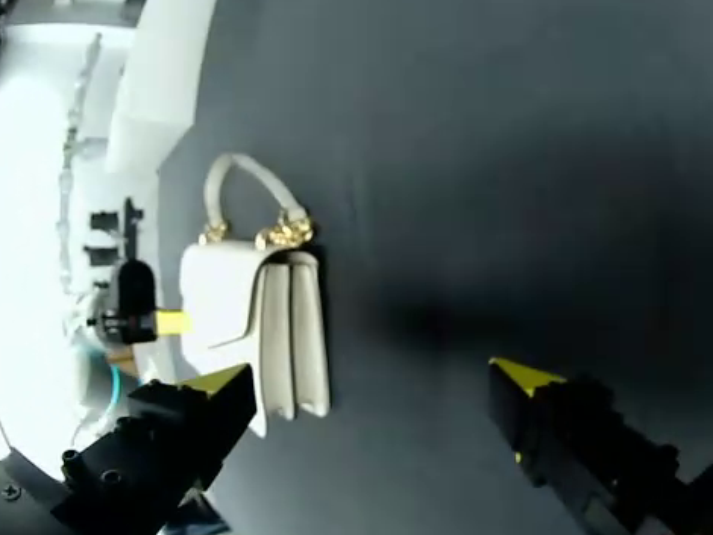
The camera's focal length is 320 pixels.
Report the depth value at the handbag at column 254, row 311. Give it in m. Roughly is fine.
0.19m
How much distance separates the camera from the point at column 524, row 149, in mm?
122mm
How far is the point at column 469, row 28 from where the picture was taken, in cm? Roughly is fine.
13cm
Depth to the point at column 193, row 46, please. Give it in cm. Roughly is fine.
42cm
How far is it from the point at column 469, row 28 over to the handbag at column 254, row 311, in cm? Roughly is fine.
21cm
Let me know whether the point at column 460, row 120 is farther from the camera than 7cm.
Yes
